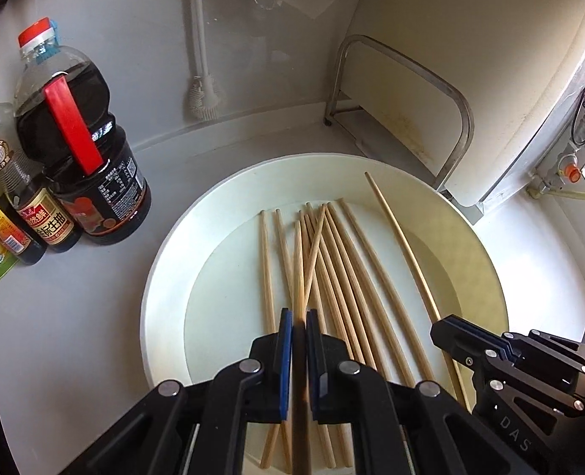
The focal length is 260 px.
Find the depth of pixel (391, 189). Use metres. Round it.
approx. 0.25 metres

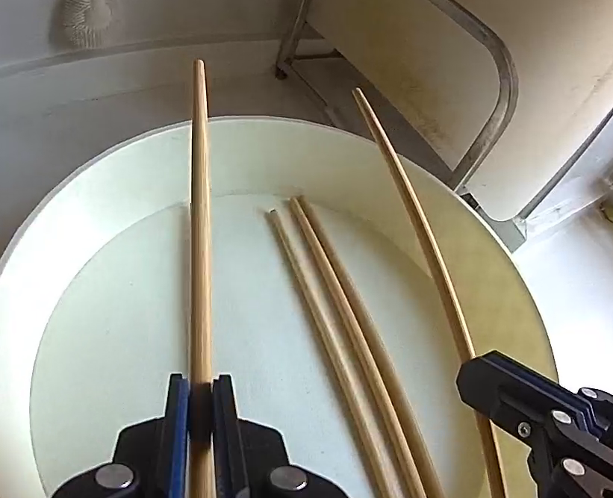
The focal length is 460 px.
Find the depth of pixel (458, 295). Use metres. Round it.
approx. 0.30 metres

